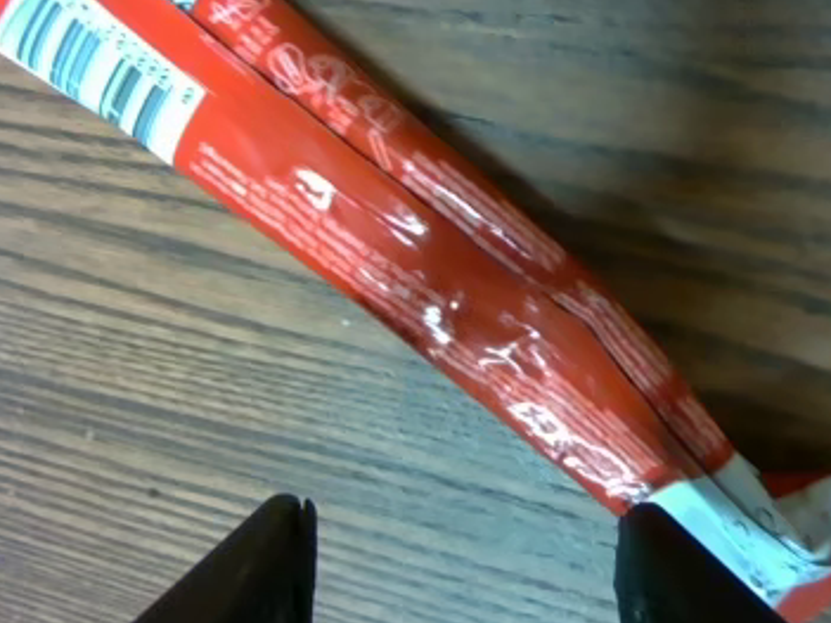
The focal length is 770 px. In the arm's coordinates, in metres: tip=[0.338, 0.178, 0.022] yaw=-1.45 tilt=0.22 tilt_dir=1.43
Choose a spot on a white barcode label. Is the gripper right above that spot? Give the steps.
White barcode label: pixel (60, 34)
Going straight down, the gripper lands at: (501, 442)
Offset right in the picture ≈ -0.063 m
Offset up in the picture ≈ 0.057 m
Picture right, in the arm's axes = (cos(yaw), sin(yaw)) = (cos(-1.45), sin(-1.45)) = (0.121, -0.993)
Picture up, in the arm's axes = (-sin(yaw), cos(yaw)) = (0.993, 0.121)
Move = offset right * picture right + offset up * picture up = -0.063 * (0.121, -0.993) + 0.057 * (0.993, 0.121) = (0.049, 0.069) m
Goal = tip + move = (0.338, 0.178) + (0.049, 0.069) = (0.387, 0.247) m
Length of the move = sqrt(0.049^2 + 0.069^2) = 0.085 m
Lined up (within 0.02 m)? 0.085 >= 0.02, so no
